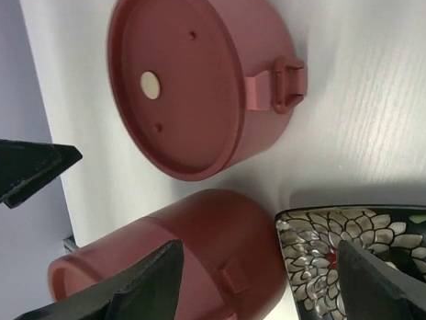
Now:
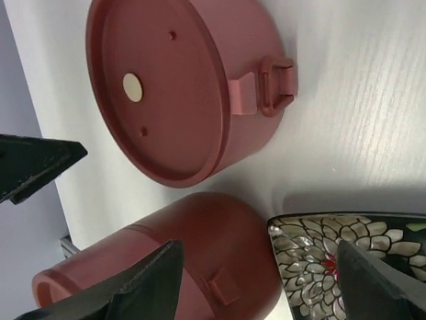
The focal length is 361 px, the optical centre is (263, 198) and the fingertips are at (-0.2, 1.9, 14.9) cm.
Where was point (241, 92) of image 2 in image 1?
[256, 89]
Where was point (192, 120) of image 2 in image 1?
[207, 115]
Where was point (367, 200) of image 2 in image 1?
[371, 195]
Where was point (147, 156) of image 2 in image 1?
[161, 151]
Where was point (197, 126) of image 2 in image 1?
[212, 121]
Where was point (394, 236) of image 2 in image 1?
[397, 229]
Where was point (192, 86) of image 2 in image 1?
[209, 84]
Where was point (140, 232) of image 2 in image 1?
[154, 223]
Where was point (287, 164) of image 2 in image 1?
[295, 161]
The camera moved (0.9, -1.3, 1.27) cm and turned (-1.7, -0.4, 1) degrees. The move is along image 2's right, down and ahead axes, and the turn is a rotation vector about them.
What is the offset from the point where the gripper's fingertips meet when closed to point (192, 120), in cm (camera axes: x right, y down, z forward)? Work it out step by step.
Same point in image 1: (207, 115)
Lens distortion: small
Without the rotation = (207, 115) rotated by (1.7, 0.4, -1) degrees = (208, 105)
Parallax in x = 208 - 192 = 16 px
Pixels from centre = 208 - 263 = -55 px
Depth = (focal length × move right - pixels from centre × move ahead) / parallax = (361 × 0.9 - (-55) × 1.27) / 16 = (324.9 - (-69.85)) / 16 = 394.75 / 16 = 24.7 cm
Right of the camera = (x - centre x) × depth / focal length = (192 - 263) × 24.7 / 361 = -4.9 cm
Down from the camera = (y - centre y) × depth / focal length = (120 - 198) × 24.7 / 361 = -5.3 cm
From the fingertips = (right, down, depth) - fingertips = (-4.9, -5.3, 24.7) - (-0.2, 1.9, 14.9) = (-4.7, -7.2, 9.8) cm
Between the fingers? no
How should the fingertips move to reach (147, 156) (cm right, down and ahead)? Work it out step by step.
Same point in image 1: (161, 151)
Lens distortion: small
Without the rotation = (161, 151) rotated by (1.7, 0.4, -1) degrees = (162, 142)
Parallax in x = 162 - 147 = 15 px
Pixels from centre = 162 - 263 = -101 px
Depth = (focal length × move right - pixels from centre × move ahead) / parallax = (361 × 0.9 - (-101) × 1.27) / 15 = (324.9 - (-128.27)) / 15 = 453.17 / 15 = 30.2 cm
Right of the camera = (x - centre x) × depth / focal length = (147 - 263) × 30.2 / 361 = -9.7 cm
Down from the camera = (y - centre y) × depth / focal length = (156 - 198) × 30.2 / 361 = -3.5 cm
From the fingertips = (right, down, depth) - fingertips = (-9.7, -3.5, 30.2) - (-0.2, 1.9, 14.9) = (-9.5, -5.4, 15.3) cm
Between the fingers? no
